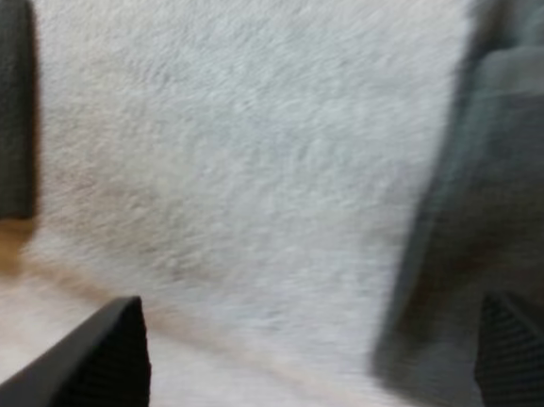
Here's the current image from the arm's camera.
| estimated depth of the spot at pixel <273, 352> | 0.25 meters |
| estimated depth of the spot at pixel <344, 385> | 0.23 meters |
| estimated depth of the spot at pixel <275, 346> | 0.25 meters |
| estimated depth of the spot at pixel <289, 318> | 0.24 meters |
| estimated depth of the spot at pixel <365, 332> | 0.23 meters |
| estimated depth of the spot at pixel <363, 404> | 0.23 meters |
